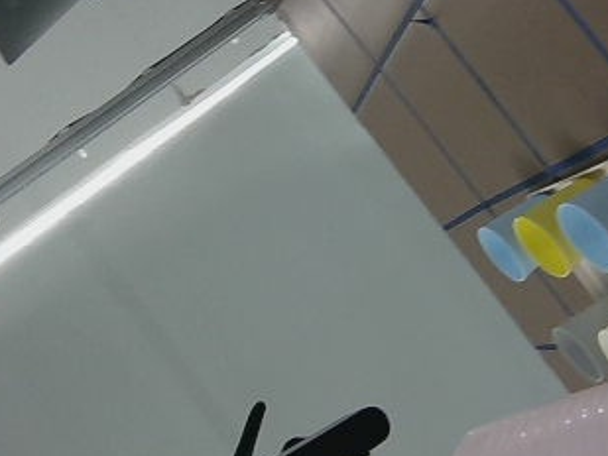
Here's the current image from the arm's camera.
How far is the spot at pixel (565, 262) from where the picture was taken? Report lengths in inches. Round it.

36 in from the camera.

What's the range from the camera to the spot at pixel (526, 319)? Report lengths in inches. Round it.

I'd say 55 in.

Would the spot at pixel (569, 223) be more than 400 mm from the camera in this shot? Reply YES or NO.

YES

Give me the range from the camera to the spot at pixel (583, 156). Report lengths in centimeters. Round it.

The spot at pixel (583, 156) sits about 92 cm away.

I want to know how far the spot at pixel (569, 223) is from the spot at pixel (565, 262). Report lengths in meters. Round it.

Looks like 0.09 m.

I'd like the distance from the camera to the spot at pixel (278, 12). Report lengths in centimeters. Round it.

The spot at pixel (278, 12) sits about 146 cm away.

